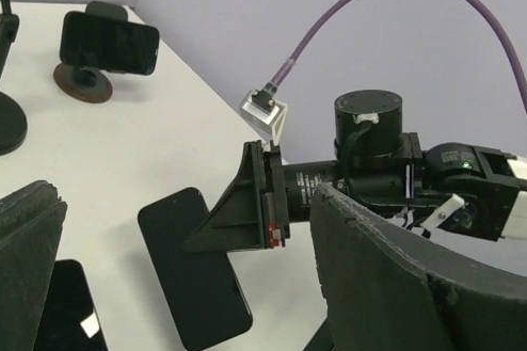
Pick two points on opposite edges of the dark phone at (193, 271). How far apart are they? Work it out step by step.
True size ≈ 14.6 cm
Opposite edges: (164, 198), (222, 342)
Apparent size = √((222 − 164)² + (342 − 198)²) = 155 px
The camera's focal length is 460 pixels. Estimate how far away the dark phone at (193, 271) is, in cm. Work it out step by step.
Distance from the camera = focal length × true size / apparent size = 460 × 14.6 / 155 = 43.3 cm
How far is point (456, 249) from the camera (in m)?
0.746
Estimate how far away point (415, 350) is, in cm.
7.3
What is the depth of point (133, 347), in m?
0.443
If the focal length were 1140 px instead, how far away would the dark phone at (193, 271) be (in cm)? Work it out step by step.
Distance from the camera = focal length × true size / apparent size = 1140 × 14.6 / 155 = 107.4 cm
